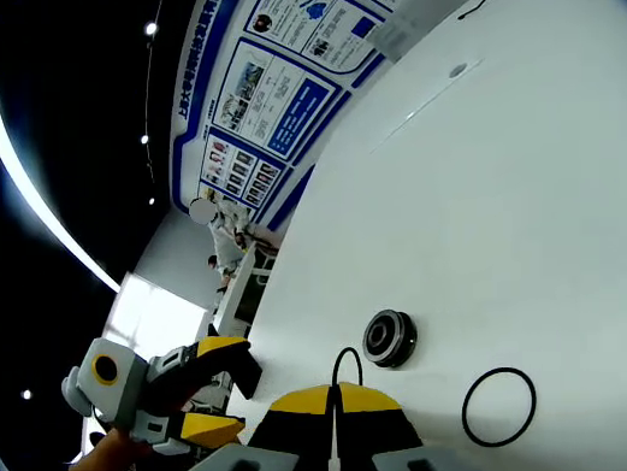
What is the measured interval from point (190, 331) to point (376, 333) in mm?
4278

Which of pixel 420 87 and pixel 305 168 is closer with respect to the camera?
pixel 420 87

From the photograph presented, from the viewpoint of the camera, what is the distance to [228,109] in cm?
237.5

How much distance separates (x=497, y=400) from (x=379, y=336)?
98 mm

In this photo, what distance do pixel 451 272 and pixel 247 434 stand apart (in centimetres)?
43.7

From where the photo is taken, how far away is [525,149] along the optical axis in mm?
137

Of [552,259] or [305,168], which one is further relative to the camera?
[305,168]

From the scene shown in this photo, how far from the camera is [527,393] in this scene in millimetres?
69

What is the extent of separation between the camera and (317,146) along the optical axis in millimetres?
2586

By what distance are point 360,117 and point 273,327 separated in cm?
67.9

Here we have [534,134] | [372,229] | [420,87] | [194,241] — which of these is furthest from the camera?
[194,241]

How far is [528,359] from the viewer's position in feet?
0.260

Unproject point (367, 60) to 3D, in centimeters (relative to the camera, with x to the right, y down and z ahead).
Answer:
(39.7, -144.4, 169.3)

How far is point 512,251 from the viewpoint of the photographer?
0.397 ft

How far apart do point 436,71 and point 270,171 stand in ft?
9.208

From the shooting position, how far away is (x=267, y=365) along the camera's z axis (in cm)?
41.3

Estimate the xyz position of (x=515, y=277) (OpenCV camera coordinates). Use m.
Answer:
(0.115, 0.021, 0.111)

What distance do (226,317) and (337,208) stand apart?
5.642 ft

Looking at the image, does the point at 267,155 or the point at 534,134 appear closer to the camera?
the point at 534,134

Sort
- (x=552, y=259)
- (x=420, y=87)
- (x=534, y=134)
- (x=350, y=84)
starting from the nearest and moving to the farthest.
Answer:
(x=552, y=259) < (x=534, y=134) < (x=420, y=87) < (x=350, y=84)

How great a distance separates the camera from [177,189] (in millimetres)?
3829

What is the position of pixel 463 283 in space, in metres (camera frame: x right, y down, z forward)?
(0.100, 0.030, 0.146)

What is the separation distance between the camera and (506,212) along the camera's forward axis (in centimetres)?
13.7
